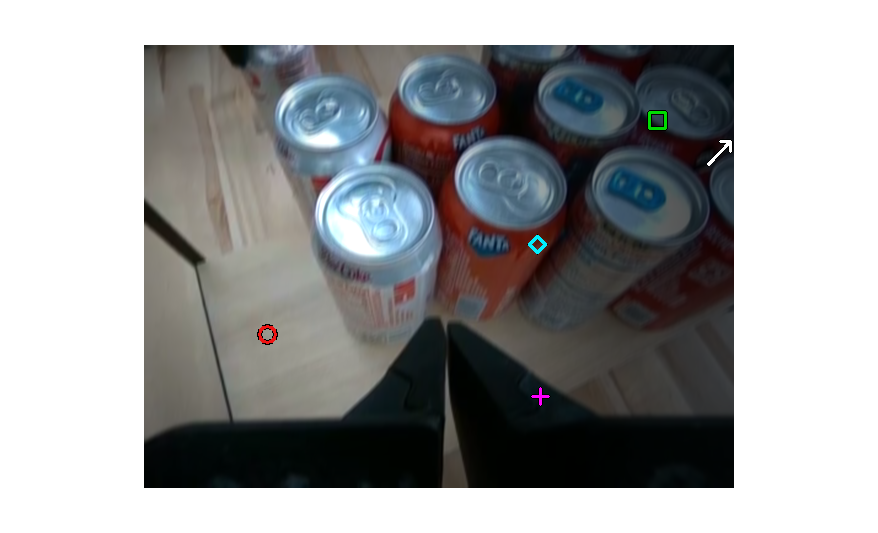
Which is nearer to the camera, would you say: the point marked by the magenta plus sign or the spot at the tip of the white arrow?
The point marked by the magenta plus sign.

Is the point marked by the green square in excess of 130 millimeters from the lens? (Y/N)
Y.

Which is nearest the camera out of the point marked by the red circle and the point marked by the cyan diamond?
The point marked by the cyan diamond.

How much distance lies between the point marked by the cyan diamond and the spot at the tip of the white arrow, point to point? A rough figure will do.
153 millimeters.

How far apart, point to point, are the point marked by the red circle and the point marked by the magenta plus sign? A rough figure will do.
252 millimeters.

